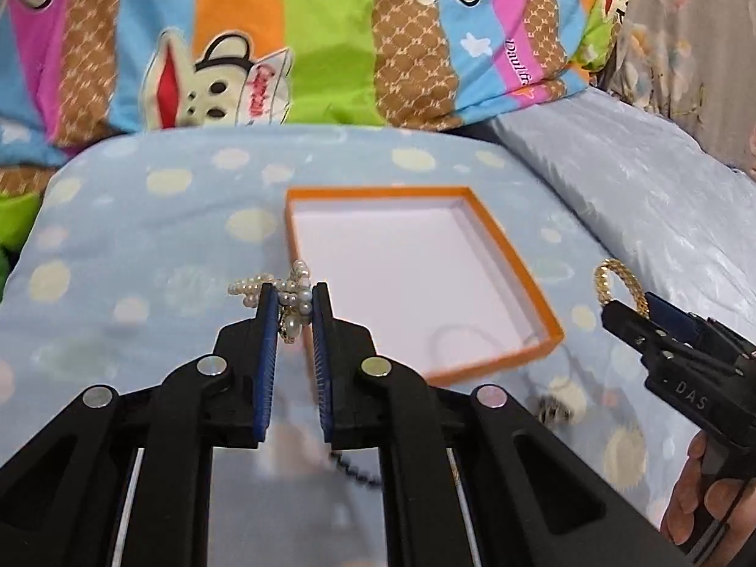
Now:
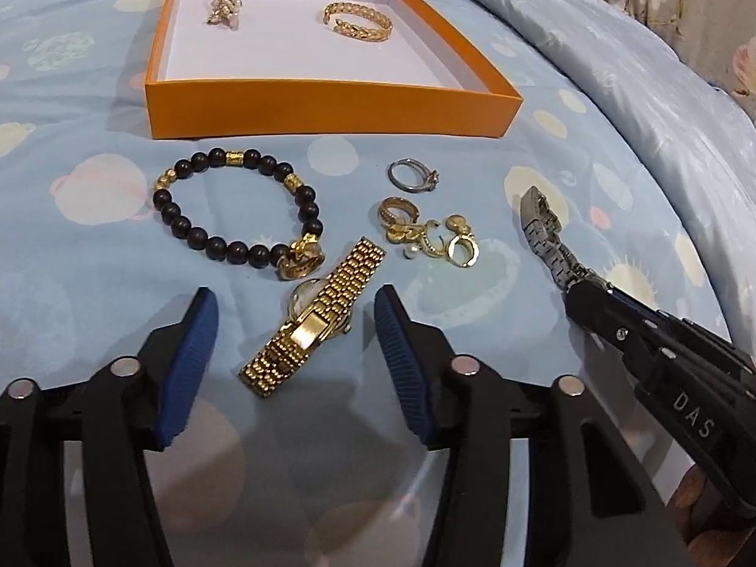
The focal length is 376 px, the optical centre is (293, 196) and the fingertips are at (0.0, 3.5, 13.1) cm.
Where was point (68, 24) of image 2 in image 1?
[188, 251]
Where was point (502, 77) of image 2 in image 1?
[551, 309]
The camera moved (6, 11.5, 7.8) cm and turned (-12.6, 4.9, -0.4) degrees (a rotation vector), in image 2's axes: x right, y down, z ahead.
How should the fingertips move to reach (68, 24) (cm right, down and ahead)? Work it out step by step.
Same point in image 1: (188, 251)
Lens distortion: too large to triangulate
Estimated depth: about 23.8 cm
Right of the camera: about -17.9 cm
Down from the camera: about -13.7 cm
Offset = (right, down, depth) - fingertips = (-17.9, -13.7, 23.8) - (0.0, 3.5, 13.1) = (-17.9, -17.2, 10.7) cm
Between the fingers? no
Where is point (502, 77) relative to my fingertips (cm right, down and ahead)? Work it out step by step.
Same point in image 1: (551, 309)
Lens distortion: too large to triangulate
Estimated depth: about 20.3 cm
Right of the camera: about 13.2 cm
Down from the camera: about -7.5 cm
Offset = (right, down, depth) - fingertips = (13.2, -7.5, 20.3) - (0.0, 3.5, 13.1) = (13.2, -11.0, 7.2) cm
Between the fingers? no
